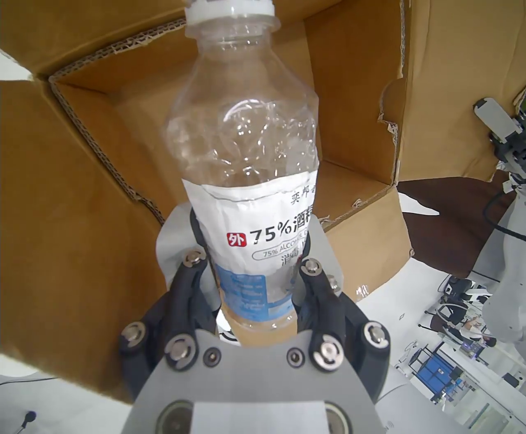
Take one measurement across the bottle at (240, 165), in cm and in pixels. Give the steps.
Real size ≈ 5.3 cm
Opposite edges: (178, 165), (318, 165)
Size in the image = 318 - 178 = 140 px
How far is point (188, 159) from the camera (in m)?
0.069
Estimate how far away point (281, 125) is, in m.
0.066
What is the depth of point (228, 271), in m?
0.096
